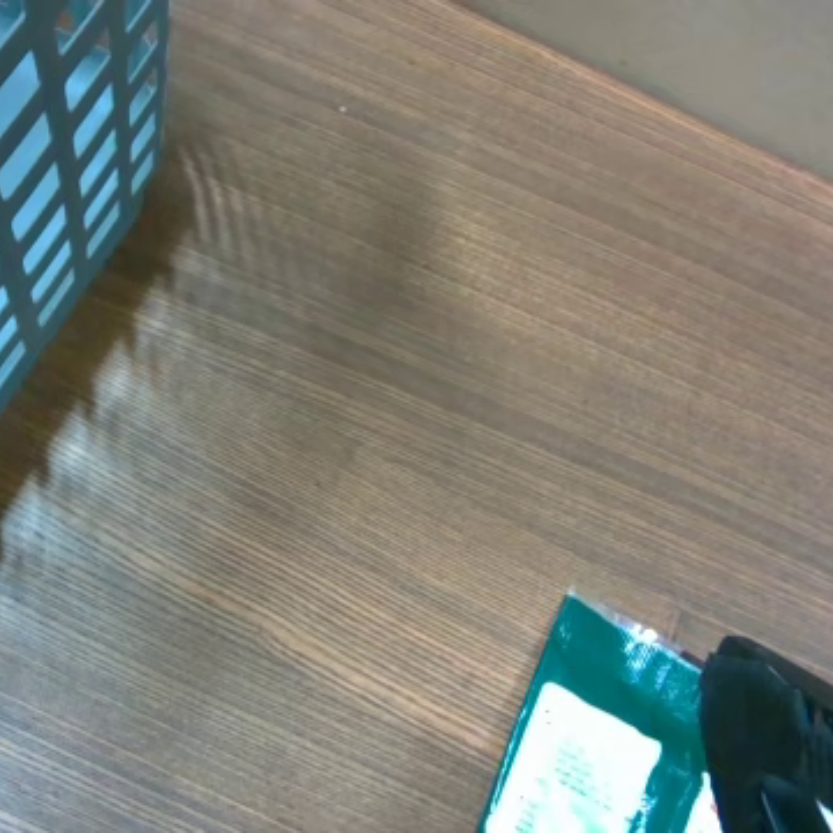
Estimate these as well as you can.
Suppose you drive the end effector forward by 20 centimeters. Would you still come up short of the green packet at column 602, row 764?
Nope.
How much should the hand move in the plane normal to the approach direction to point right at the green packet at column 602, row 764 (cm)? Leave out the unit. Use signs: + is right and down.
(11.5, 18.6)
